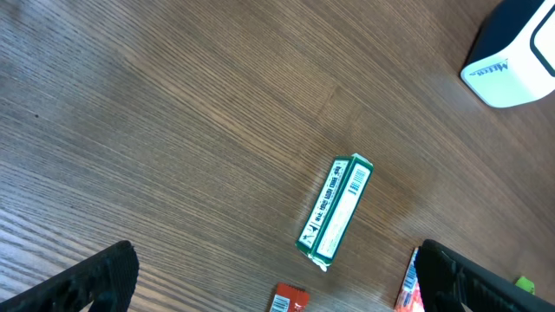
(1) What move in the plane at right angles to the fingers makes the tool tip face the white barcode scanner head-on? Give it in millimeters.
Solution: 254 millimetres right, then 20 millimetres up
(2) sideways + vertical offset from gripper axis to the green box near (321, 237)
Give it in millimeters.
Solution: 37 millimetres right, then 93 millimetres down
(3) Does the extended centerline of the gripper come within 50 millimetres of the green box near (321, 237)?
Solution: No
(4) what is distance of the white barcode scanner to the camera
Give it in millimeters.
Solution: 307 millimetres
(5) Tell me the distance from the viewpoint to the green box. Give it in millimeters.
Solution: 236 millimetres
